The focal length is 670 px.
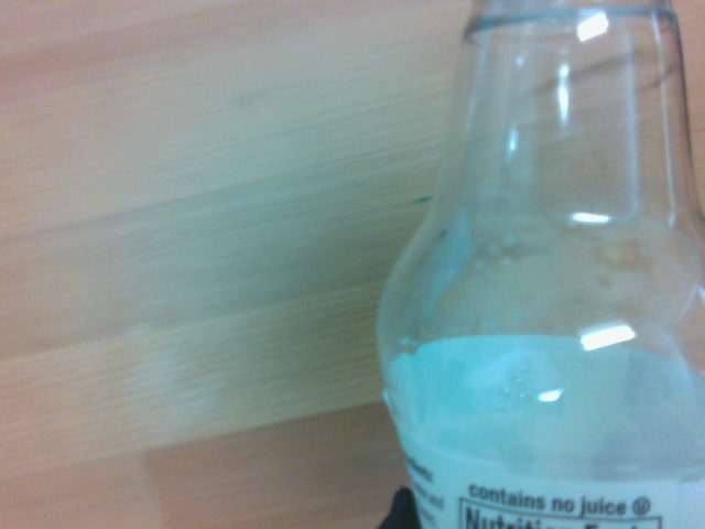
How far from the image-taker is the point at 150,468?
0.709ft

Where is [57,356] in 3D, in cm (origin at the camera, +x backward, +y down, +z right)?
(-21.2, 3.1, -9.3)

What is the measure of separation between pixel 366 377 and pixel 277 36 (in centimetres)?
10.9

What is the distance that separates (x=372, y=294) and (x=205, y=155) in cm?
6.8

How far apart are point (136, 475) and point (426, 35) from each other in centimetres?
16.4

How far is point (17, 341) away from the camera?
21.0 cm

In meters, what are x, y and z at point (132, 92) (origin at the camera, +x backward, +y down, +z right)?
(-0.202, -0.050, -0.066)

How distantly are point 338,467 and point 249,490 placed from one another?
0.03 metres

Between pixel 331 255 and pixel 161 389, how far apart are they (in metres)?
0.07

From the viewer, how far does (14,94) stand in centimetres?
20.1

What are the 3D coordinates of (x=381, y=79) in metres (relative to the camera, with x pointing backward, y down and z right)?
(-0.202, -0.054, 0.008)

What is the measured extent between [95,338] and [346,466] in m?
0.09

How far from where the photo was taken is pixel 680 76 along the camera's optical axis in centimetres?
20.8

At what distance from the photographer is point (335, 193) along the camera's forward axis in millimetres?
208

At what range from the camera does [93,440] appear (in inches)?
8.44

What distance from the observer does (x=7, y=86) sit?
0.20 m

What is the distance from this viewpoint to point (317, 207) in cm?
20.8

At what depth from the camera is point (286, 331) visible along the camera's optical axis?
0.21 meters
